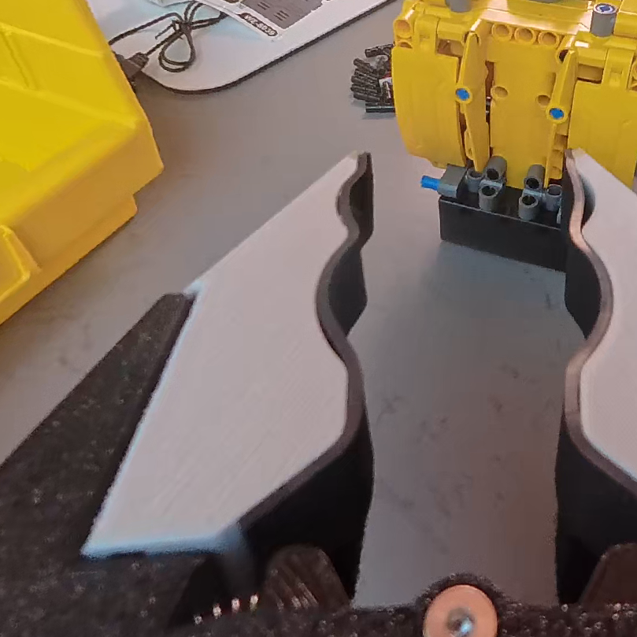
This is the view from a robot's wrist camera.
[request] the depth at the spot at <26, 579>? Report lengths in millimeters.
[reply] 72
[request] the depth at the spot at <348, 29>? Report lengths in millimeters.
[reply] 378
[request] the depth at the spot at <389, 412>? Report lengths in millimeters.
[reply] 225
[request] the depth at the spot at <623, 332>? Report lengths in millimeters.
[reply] 80
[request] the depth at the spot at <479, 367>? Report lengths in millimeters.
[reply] 227
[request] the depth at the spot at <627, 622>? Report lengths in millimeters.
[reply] 52
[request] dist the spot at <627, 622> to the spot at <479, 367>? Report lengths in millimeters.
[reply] 179
